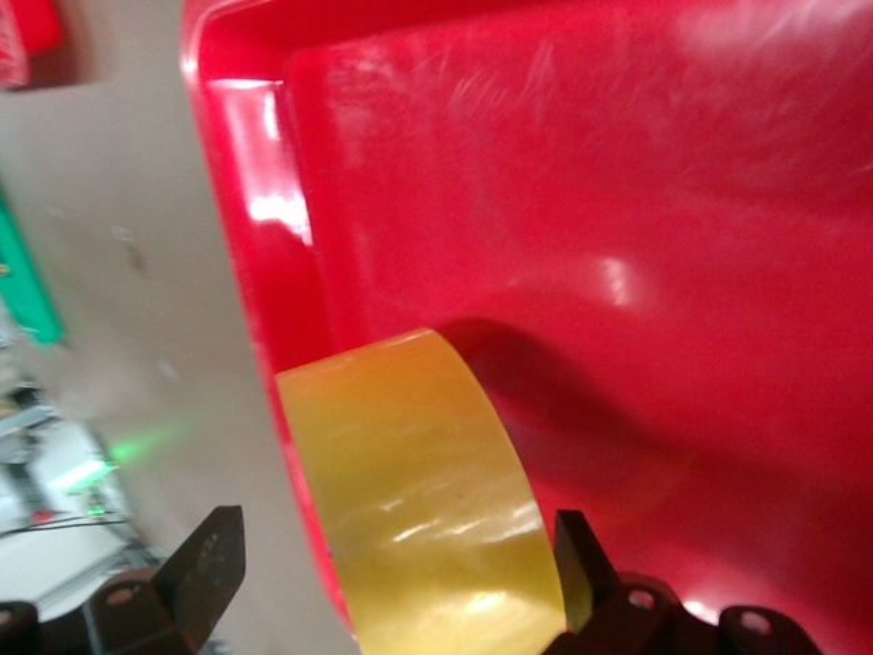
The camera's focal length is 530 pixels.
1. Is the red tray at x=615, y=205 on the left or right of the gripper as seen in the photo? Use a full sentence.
In this image, the red tray at x=615, y=205 sits on the gripper's right.
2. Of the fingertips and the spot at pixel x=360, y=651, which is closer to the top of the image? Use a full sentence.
The fingertips are closer to the top edge than the spot at pixel x=360, y=651.
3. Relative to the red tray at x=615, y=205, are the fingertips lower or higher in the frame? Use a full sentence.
The fingertips are lower in the frame.
